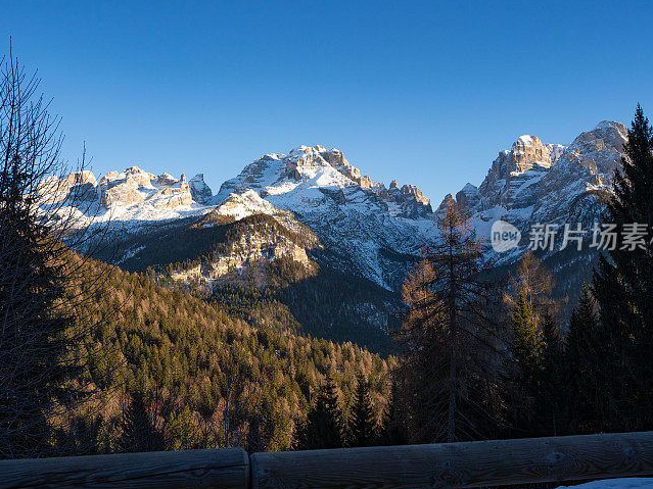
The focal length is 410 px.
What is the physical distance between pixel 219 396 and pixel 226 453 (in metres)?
65.3

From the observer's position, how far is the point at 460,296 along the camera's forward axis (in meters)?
14.4

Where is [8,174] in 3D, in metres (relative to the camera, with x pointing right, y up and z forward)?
(-4.51, 1.00, 5.53)

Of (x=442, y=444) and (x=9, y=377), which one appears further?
(x=9, y=377)

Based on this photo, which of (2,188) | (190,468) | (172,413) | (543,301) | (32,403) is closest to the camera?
(190,468)

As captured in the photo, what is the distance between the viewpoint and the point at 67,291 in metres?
6.86

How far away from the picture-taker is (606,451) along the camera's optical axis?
137 inches

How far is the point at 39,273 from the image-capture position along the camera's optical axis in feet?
22.8

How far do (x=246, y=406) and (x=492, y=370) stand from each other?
51202 millimetres

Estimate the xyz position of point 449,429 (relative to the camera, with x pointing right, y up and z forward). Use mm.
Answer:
(4019, -6103, 13730)

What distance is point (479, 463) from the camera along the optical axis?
3.26m

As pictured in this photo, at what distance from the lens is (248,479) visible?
286cm

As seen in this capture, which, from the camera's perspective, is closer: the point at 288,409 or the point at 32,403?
the point at 32,403

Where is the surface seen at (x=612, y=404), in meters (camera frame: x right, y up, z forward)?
(9.35, -5.26, 13.87)

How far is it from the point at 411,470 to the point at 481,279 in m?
14.0

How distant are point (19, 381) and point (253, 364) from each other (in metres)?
65.6

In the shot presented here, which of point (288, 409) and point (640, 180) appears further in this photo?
point (288, 409)

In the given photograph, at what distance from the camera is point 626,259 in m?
14.4

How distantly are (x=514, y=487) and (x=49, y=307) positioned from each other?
48.3 feet

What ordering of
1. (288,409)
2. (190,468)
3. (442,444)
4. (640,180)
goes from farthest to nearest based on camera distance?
1. (288,409)
2. (640,180)
3. (442,444)
4. (190,468)

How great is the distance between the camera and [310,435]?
2814cm

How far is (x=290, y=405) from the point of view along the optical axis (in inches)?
2356

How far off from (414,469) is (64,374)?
860cm
